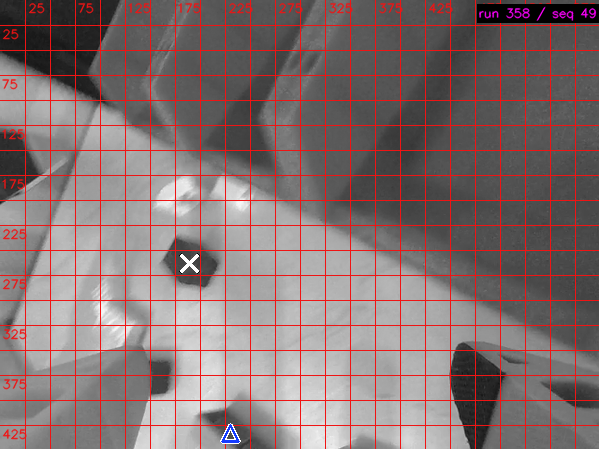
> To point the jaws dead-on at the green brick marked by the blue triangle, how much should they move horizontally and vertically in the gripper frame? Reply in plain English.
That's 0.048 metres left and 0.172 metres down.
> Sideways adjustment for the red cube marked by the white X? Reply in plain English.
Estimate: 0.095 metres left.
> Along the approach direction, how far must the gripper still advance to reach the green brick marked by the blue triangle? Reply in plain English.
That'd be 0.098 metres.
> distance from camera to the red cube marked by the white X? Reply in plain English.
Depth: 0.322 metres.
